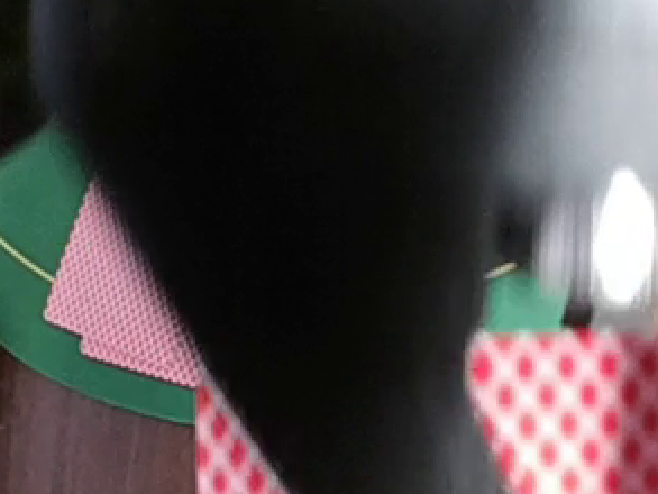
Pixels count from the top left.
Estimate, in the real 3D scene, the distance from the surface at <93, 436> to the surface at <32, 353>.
4.4 cm
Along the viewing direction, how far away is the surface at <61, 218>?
31.1 cm
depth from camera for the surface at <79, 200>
31.1 cm
